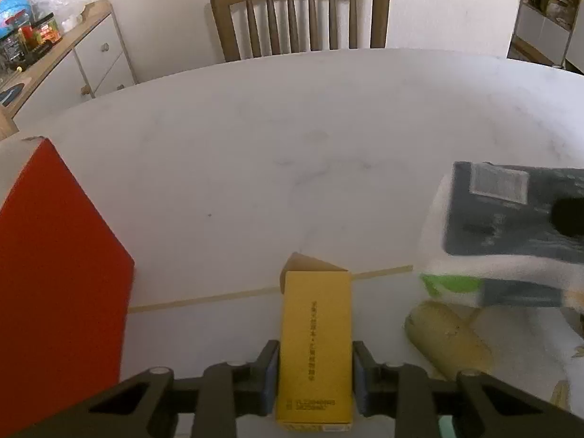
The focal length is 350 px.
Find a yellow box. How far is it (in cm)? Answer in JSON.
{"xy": [314, 346], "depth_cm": 13.4}
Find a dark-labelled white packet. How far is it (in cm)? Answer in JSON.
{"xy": [521, 223], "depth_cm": 13.8}
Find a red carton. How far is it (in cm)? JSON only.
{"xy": [49, 284], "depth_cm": 11.7}
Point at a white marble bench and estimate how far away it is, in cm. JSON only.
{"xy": [325, 131], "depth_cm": 26.3}
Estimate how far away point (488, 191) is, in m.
0.144
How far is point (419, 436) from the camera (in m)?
0.063
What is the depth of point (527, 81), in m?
0.320
